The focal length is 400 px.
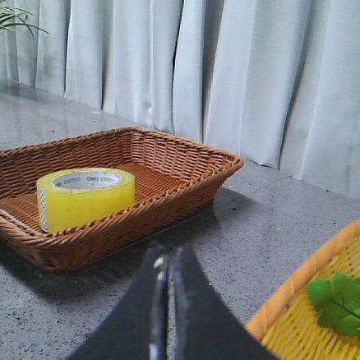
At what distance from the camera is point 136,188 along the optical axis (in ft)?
1.93

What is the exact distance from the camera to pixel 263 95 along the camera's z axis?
71.9 cm

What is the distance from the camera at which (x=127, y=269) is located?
1.386 ft

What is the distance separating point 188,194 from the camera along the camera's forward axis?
0.49 metres

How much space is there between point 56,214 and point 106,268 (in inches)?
3.05

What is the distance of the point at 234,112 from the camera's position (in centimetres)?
77.2

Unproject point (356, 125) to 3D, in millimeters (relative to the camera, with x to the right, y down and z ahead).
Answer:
(261, -81, 604)

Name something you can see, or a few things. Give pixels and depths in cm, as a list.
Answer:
- yellow basket [296,290]: 31.1 cm

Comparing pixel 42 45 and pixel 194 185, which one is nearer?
pixel 194 185

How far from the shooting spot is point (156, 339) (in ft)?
0.24

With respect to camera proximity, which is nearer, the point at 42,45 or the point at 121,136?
the point at 121,136

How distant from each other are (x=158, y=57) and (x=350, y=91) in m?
0.41

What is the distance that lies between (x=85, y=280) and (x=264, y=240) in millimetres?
225

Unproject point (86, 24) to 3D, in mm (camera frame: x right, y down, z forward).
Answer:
(-244, -407, 1036)

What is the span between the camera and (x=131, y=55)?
0.94 meters

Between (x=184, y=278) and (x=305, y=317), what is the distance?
0.832ft

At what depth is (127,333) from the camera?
0.07 m

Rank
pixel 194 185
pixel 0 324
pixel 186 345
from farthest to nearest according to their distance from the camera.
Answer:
pixel 194 185 > pixel 0 324 > pixel 186 345
